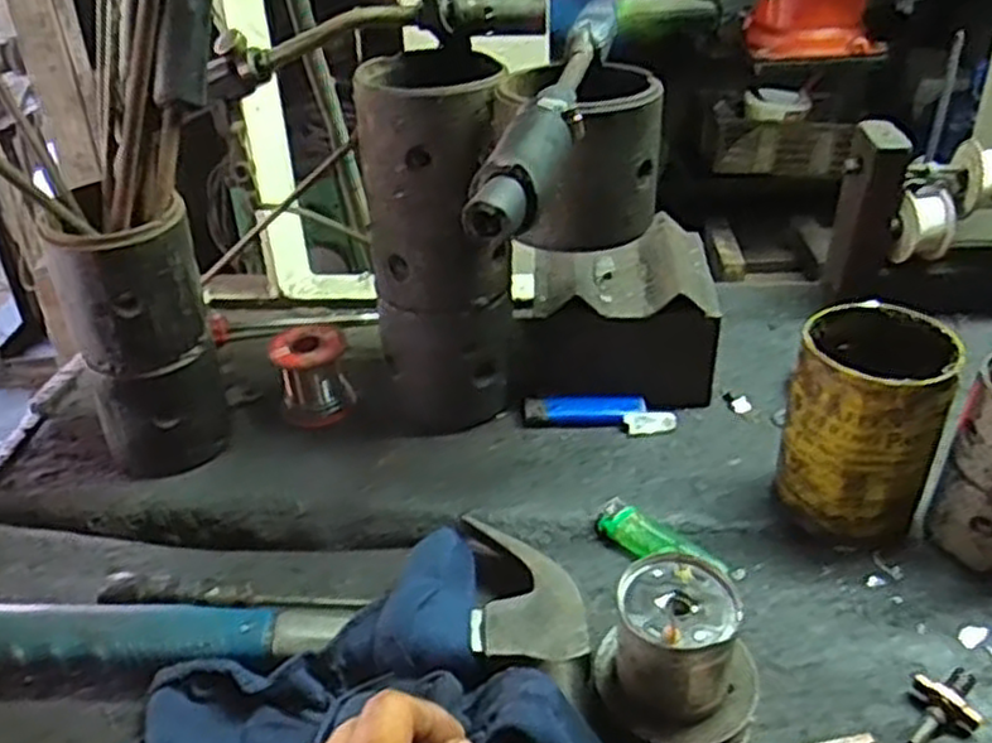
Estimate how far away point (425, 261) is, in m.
0.52
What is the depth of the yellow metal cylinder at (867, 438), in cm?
47.9
